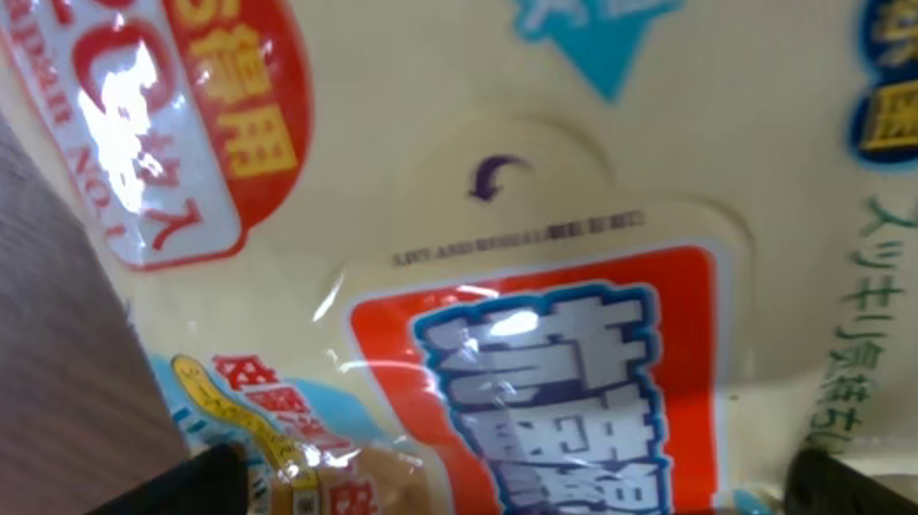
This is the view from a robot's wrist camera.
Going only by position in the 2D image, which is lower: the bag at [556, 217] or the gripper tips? The gripper tips.
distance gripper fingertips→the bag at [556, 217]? 49 millimeters.
